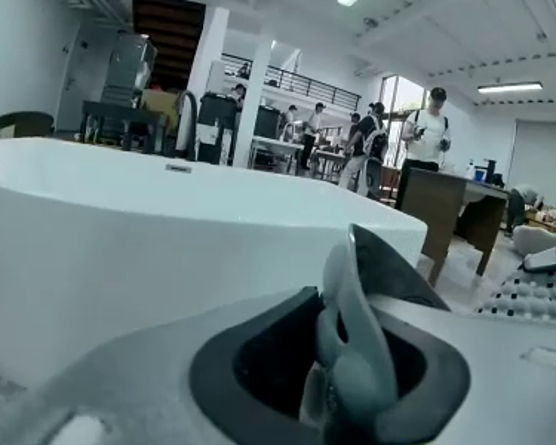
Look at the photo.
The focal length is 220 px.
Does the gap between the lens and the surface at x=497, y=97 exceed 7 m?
No.
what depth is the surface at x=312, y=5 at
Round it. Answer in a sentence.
I'd say 2.2 m.
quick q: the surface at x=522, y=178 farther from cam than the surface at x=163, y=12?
Yes.
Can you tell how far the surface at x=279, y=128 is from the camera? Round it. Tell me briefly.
3.4 m or so.
